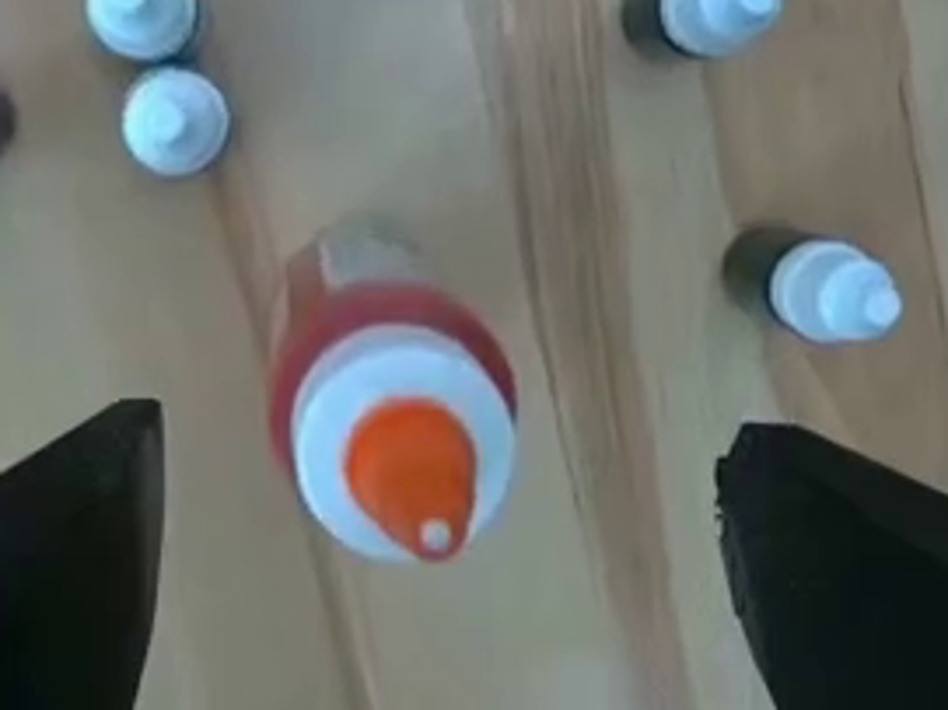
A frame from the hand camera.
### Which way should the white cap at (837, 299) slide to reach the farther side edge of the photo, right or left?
Left.

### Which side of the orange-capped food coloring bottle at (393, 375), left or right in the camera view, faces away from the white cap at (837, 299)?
Left.

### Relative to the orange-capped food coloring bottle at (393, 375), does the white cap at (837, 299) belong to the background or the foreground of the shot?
The background.

